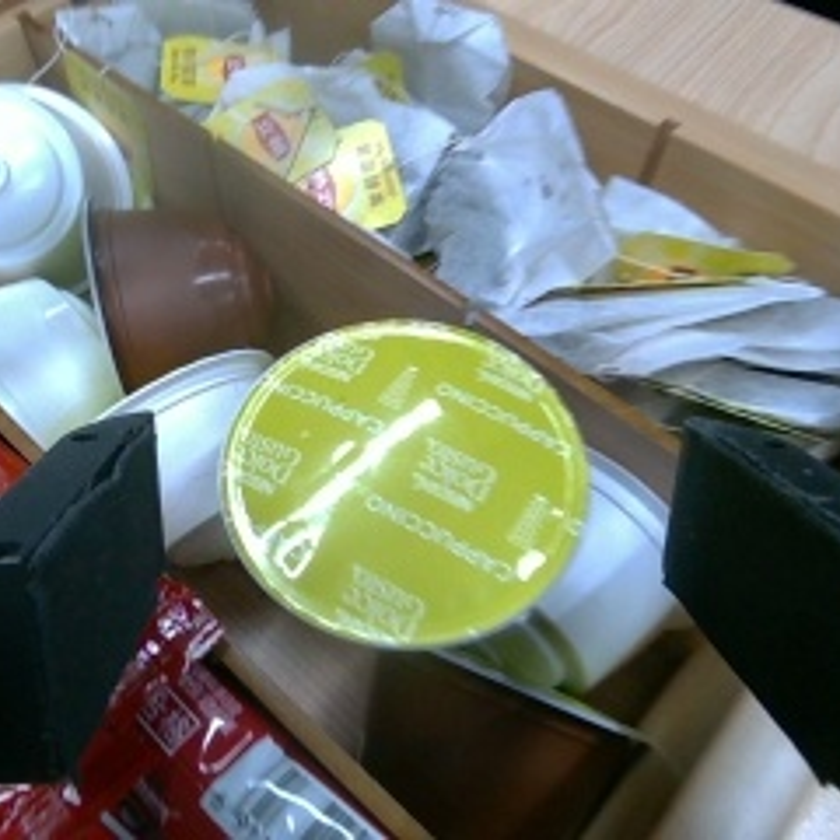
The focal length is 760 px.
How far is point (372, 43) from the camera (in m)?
0.193
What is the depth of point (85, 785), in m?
0.095
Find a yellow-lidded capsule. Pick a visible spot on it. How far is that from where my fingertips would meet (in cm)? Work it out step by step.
Where the fingertips would meet: at (404, 471), depth: about 11.4 cm
Yellow-lidded capsule: at (404, 477), depth: about 10.7 cm
Forward = object depth - fingertip depth = 10.7 - 11.4 = -0.7 cm
Right of the fingertips: about 0.0 cm
Down from the fingertips: about 0.1 cm
Straight-line distance = sqrt(forward^2 + right^2 + down^2) = sqrt((-0.7)^2 + 0.0^2 + 0.1^2) = 0.7 cm
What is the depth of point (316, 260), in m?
0.157
